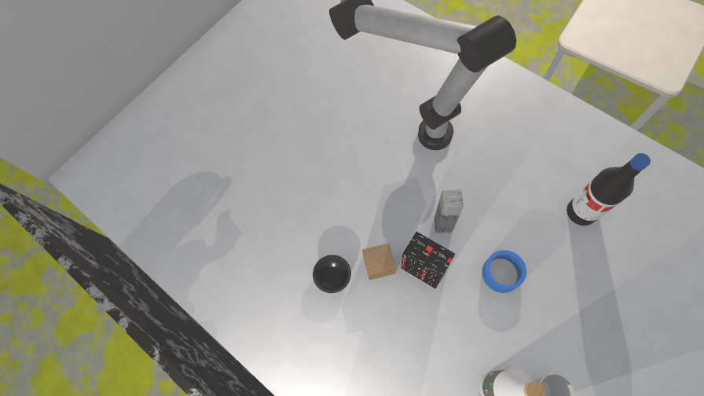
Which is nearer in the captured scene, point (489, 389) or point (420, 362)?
point (489, 389)

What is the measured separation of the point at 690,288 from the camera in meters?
1.098

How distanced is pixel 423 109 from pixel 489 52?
354mm

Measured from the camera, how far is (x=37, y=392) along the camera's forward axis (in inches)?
70.56

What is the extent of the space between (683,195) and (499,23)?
757 mm

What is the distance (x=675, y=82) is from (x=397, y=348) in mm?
1325

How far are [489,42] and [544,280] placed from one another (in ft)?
2.029

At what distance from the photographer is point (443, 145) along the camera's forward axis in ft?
4.116

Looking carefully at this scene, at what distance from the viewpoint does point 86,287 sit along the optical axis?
1.064 m

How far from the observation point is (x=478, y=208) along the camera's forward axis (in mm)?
1207

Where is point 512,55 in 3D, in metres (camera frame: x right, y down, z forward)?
(0.763, -0.677, 2.201)

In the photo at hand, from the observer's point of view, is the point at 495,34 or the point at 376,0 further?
the point at 376,0

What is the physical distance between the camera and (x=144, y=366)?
1799 millimetres

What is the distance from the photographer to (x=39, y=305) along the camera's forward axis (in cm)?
191.8

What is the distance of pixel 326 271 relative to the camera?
1170mm

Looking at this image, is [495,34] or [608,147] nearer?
[495,34]

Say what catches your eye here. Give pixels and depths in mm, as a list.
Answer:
- box (379,261): 1104 mm
- bottle (606,191): 998 mm

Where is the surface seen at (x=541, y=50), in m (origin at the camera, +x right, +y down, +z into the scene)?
(0.900, -0.699, 2.199)
